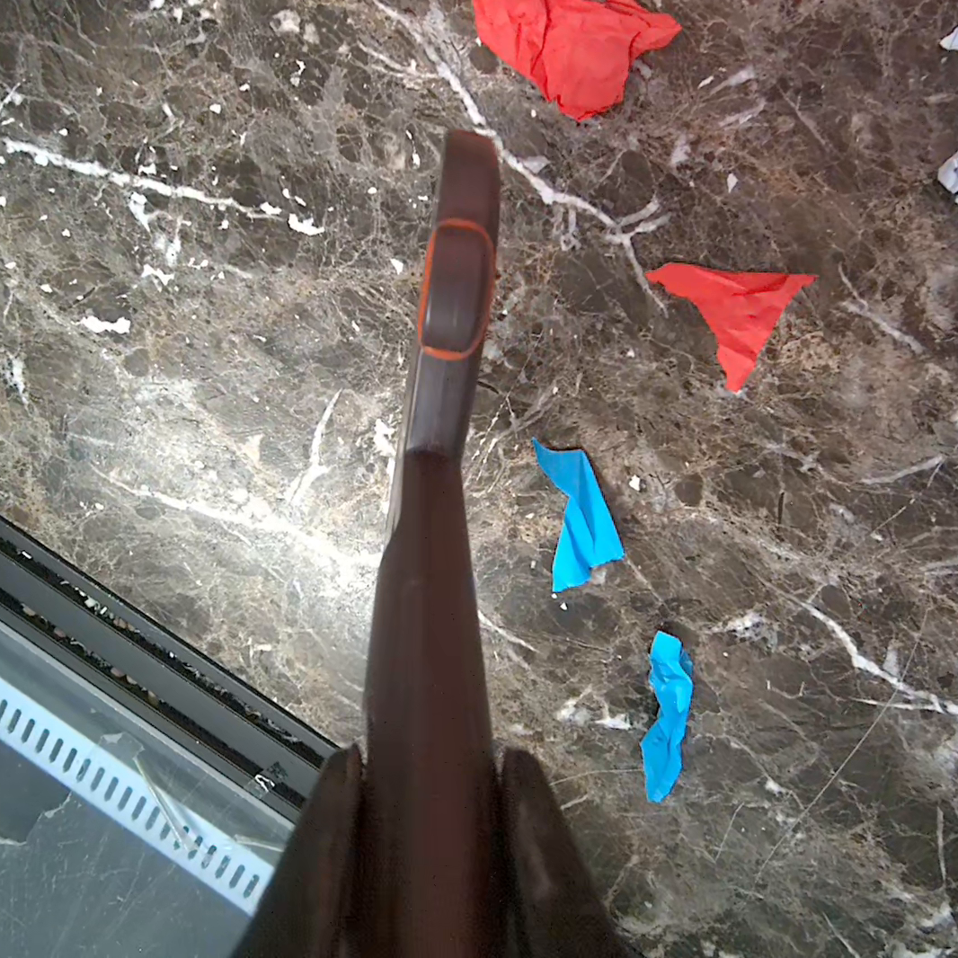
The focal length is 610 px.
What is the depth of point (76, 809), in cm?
40.4
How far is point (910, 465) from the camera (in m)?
0.33
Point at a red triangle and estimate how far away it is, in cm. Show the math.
Location: (740, 300)
Edges: (669, 263), (771, 333)
Size in pixels = √((771 − 669)² + (333 − 263)²) = 124 px
True size ≈ 6.6 cm
Distance from the camera = focal length × true size ÷ size in pixels = 610 × 6.6 ÷ 124 = 32.5 cm
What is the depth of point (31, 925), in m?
0.42
